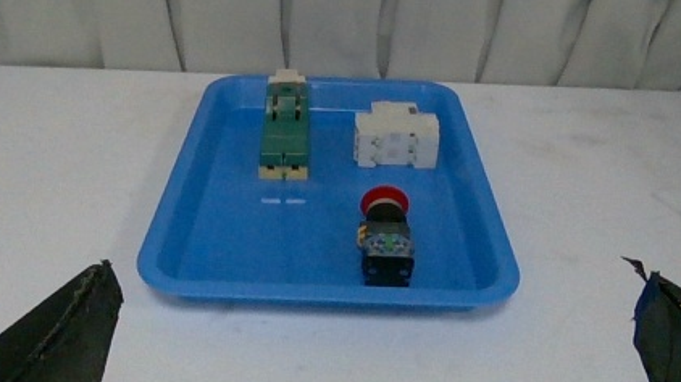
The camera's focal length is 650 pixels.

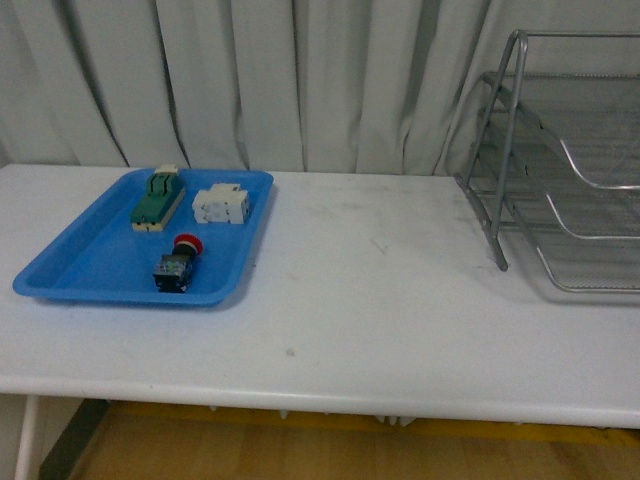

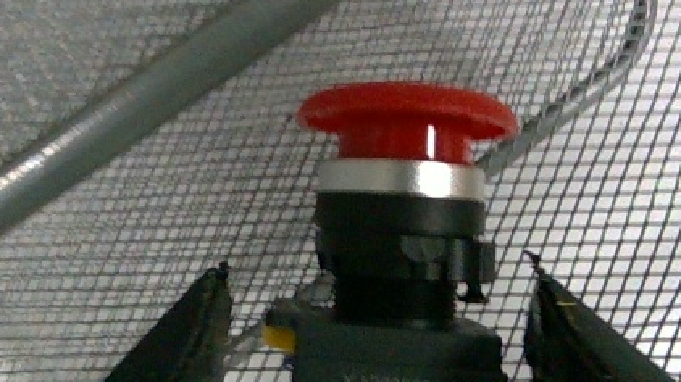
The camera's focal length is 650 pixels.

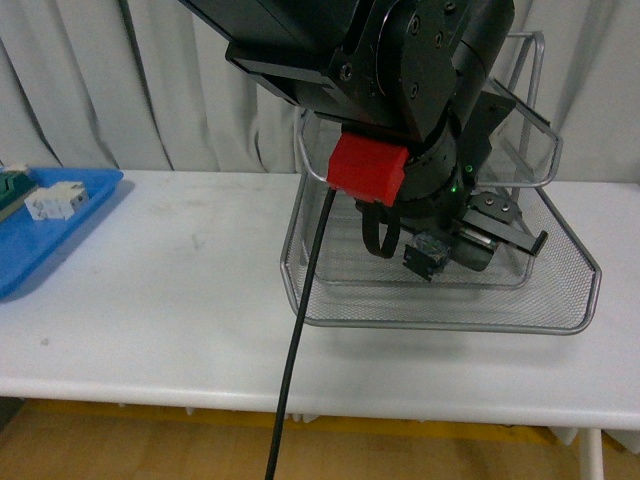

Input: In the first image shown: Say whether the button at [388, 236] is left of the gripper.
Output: No.
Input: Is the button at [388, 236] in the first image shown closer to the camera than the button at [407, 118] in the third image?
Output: No.
